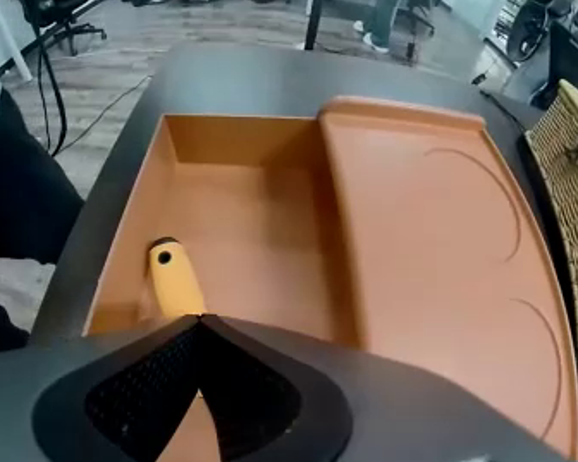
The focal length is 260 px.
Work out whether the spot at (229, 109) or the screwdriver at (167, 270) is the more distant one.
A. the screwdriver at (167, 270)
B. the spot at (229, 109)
B.
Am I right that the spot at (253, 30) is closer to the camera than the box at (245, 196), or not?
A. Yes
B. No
B.
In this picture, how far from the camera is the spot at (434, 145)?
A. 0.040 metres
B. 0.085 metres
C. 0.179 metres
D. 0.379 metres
C.
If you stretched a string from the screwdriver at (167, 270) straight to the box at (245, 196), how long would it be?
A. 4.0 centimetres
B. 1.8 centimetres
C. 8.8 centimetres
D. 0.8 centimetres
C.
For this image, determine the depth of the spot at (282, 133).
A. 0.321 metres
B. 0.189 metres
B.
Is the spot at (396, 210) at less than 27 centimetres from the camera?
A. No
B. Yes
B.
